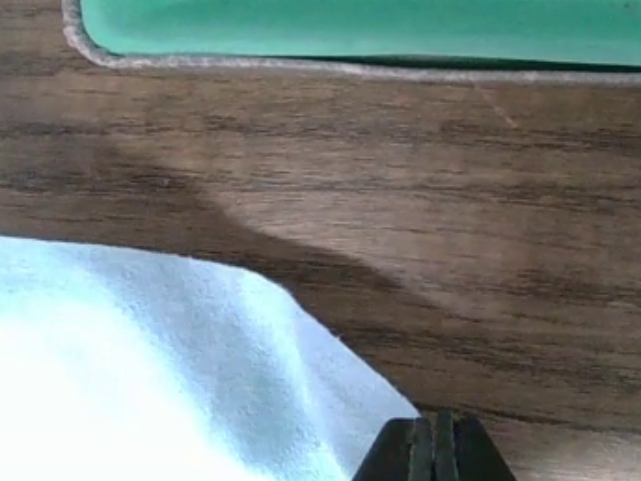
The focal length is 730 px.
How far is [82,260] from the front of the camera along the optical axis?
0.128 metres

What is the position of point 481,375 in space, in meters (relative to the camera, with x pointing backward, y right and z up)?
(-0.121, 0.027, -0.023)

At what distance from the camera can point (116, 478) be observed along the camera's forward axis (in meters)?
0.138

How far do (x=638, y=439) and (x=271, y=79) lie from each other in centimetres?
8.5

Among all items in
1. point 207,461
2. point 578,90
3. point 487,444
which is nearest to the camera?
point 487,444

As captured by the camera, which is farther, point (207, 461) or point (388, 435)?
point (207, 461)

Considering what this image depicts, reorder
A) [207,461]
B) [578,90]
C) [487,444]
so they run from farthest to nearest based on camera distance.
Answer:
[207,461], [578,90], [487,444]

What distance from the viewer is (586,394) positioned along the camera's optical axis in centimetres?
11.7

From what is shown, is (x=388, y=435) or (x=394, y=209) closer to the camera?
(x=388, y=435)

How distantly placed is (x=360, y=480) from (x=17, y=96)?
99 mm

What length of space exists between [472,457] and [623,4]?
0.070 meters

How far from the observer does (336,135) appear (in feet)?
0.399

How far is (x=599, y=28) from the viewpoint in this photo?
0.102 m

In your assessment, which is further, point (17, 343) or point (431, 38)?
point (17, 343)

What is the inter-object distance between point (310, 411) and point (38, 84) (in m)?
0.076

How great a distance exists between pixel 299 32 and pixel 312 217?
32mm

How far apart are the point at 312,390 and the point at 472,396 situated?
2.7cm

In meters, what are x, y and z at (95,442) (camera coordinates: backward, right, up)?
(-0.137, -0.039, -0.036)

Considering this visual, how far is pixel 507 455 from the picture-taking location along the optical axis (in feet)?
0.401

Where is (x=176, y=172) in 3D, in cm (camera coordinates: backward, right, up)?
(-13.1, -2.5, 1.2)

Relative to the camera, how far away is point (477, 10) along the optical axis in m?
0.109

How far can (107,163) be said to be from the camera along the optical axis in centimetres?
13.5

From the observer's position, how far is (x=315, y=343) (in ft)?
0.393
